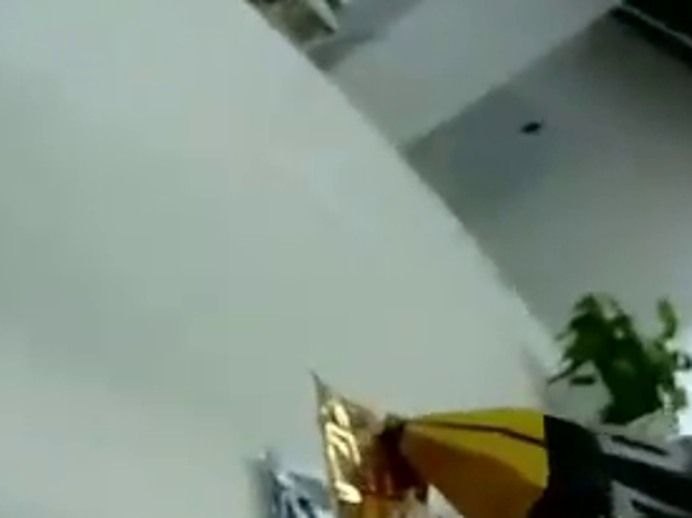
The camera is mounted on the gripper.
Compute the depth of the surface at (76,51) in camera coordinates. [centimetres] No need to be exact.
34 cm
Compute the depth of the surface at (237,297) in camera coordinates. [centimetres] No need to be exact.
33 cm
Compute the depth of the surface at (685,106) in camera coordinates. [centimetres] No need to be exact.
285 cm
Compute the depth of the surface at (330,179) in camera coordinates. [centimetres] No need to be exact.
66 cm
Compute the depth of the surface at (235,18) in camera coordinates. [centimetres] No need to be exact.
79 cm
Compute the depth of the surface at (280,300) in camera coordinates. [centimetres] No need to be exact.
37 cm
